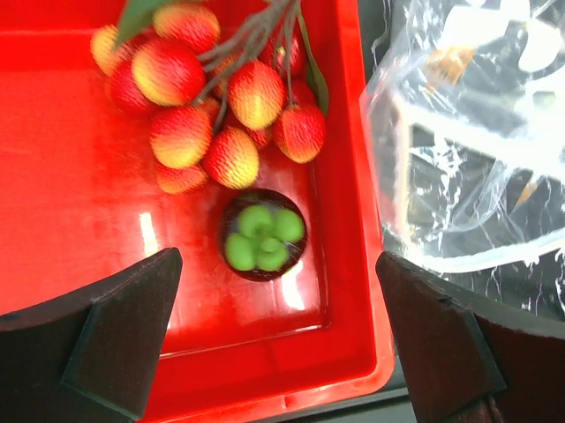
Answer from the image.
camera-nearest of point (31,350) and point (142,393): Point (31,350)
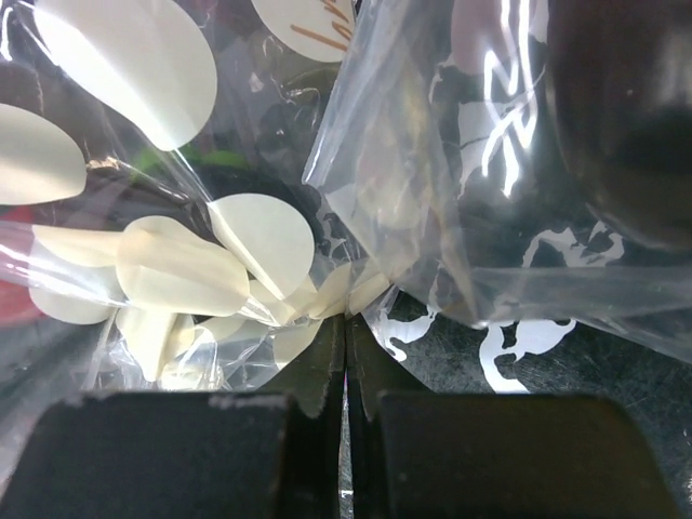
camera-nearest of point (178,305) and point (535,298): Point (535,298)
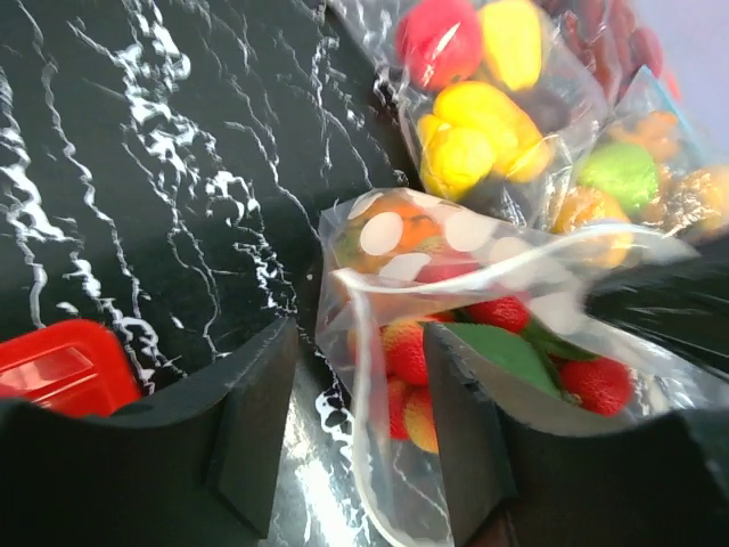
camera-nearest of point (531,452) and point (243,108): Point (531,452)
